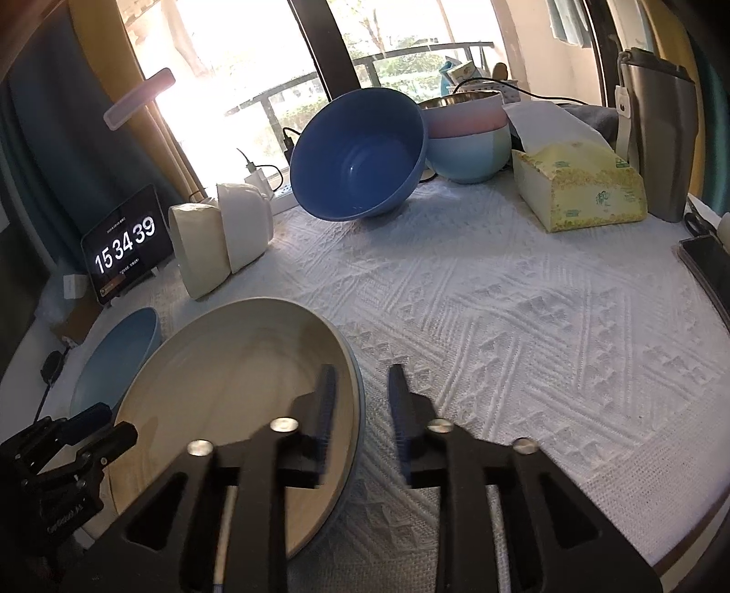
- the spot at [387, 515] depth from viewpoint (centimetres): 9.7
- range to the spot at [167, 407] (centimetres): 17.1
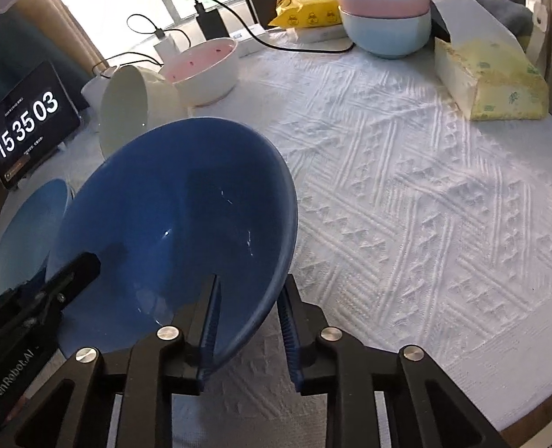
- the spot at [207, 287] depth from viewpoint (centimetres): 10.0
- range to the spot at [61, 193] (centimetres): 27.7
